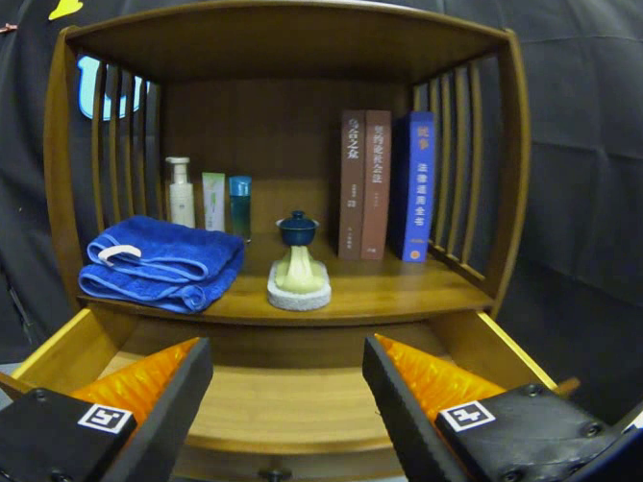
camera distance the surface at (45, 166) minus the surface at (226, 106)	-32 cm
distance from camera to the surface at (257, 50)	37 cm
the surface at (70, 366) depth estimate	24 cm
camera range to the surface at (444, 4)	88 cm
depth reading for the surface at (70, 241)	29 cm
